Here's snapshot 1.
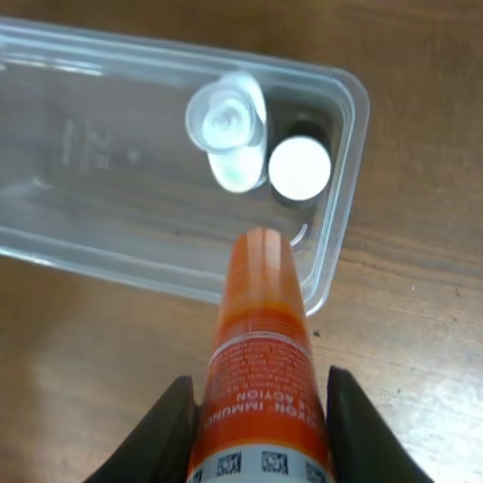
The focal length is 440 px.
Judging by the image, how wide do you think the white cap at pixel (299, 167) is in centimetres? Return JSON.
{"value_cm": 3}

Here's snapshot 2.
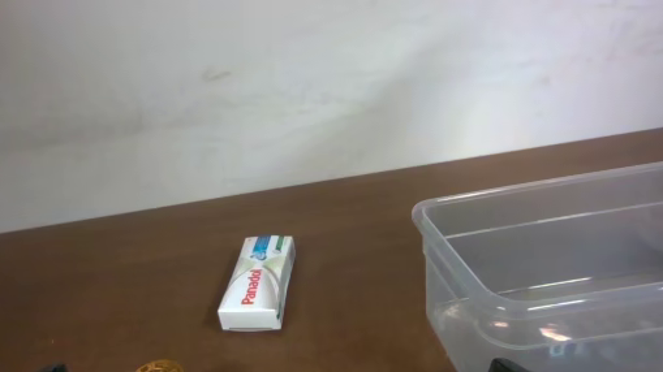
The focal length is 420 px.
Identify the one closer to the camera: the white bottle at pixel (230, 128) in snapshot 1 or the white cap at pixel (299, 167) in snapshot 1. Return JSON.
{"value": "white bottle"}

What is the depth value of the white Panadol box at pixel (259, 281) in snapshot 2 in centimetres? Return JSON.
{"value_cm": 38}

